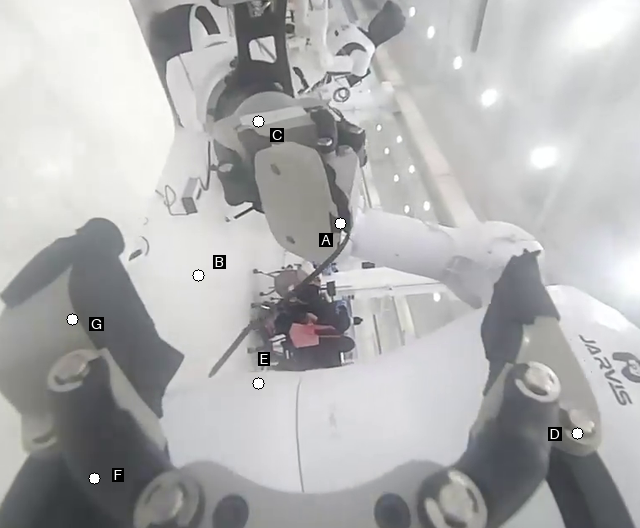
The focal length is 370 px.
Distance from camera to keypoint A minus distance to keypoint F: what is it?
3.8 inches
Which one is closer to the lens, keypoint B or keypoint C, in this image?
Keypoint C
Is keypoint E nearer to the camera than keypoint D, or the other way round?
Keypoint D
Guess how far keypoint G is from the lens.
3.2 inches
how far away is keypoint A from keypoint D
4.3 inches
